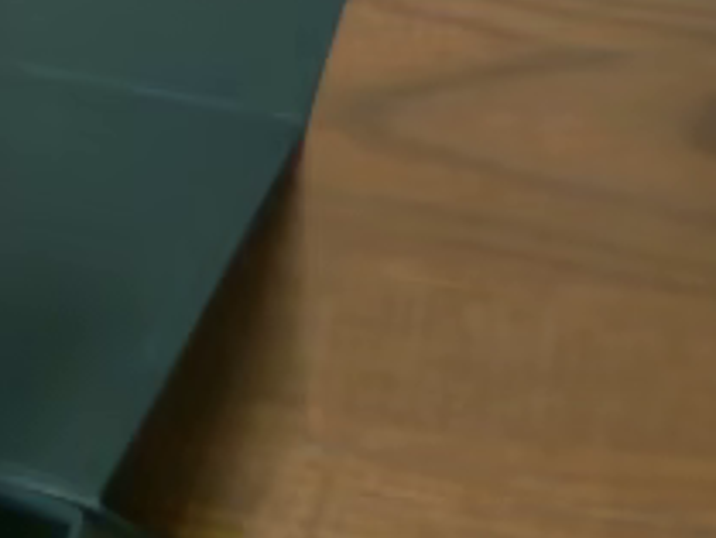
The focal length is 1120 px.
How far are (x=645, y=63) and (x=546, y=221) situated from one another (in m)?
0.077

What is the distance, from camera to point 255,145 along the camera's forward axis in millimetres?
424

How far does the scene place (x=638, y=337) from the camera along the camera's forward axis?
1.273 feet

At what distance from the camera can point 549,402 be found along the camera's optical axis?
38.3cm

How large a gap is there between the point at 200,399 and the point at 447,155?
0.129 metres

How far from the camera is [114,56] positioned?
1.478 ft

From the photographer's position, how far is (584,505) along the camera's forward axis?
0.369m

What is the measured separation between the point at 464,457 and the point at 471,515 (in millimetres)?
20

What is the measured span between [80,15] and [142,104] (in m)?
0.056

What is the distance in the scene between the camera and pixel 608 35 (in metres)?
0.433

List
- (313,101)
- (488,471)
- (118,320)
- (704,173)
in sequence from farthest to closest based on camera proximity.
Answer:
1. (313,101)
2. (704,173)
3. (488,471)
4. (118,320)

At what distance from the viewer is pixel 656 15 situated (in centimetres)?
43.4

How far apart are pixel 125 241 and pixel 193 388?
5.9 centimetres

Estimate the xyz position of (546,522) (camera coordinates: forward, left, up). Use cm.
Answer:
(36.8, -6.2, -8.3)

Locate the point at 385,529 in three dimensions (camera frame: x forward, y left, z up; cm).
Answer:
(37.3, -0.9, -8.6)

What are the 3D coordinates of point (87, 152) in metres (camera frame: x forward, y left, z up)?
(0.417, 0.102, 0.044)

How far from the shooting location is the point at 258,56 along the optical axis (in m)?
0.444

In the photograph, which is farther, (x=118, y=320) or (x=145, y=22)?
(x=145, y=22)

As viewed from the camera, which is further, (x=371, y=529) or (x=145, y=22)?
(x=145, y=22)

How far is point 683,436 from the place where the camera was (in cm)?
37.4

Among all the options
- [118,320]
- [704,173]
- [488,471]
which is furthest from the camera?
[704,173]

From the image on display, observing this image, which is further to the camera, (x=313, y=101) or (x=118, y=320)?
(x=313, y=101)

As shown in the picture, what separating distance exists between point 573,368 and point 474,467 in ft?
0.160
